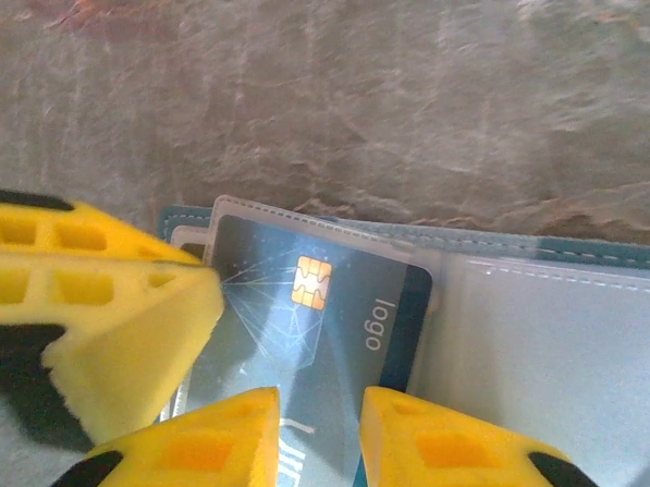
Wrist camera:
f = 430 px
How far is the teal-blue bifold card holder at pixel x=559, y=349 from me, looking through this camera?

7.6 cm

In this image, is pixel x=506, y=99 over 4.5 cm away from the camera?

Yep

Checking: how far is the teal-blue bifold card holder at pixel x=559, y=349 from pixel x=419, y=80?

6.2 cm

Does the camera see pixel x=500, y=345 from a shorter distance than pixel x=250, y=24?

Yep

Guess how far pixel x=539, y=447 is from the lens.

6.5 cm

Depth estimate for pixel x=585, y=421, please.

7.4 cm

What depth does the camera see pixel x=555, y=137 at?

8.1 cm

